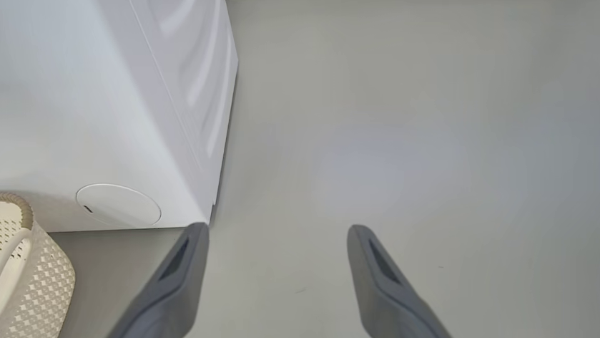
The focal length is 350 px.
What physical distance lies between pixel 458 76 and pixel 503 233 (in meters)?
0.308

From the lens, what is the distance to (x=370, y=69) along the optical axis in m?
0.679

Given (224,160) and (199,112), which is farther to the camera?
(224,160)

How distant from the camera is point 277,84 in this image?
0.677 meters

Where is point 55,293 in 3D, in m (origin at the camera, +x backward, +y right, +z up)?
(-0.402, -0.304, -0.156)

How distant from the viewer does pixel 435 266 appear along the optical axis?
432 mm

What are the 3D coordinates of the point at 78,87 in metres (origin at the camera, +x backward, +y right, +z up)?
(-0.282, -0.189, 0.070)

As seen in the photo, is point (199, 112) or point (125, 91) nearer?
point (125, 91)

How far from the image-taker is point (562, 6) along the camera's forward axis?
75.7cm

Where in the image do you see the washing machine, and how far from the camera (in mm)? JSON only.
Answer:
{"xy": [95, 63], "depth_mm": 265}

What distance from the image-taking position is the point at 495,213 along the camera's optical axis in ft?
1.548

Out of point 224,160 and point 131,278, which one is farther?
point 224,160

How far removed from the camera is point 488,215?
470 millimetres

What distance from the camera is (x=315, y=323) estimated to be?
400mm

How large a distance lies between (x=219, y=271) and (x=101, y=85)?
0.271 metres

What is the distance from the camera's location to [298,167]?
54.6 cm

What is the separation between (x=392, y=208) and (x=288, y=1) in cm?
63.0

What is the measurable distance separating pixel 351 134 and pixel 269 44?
31.8 cm
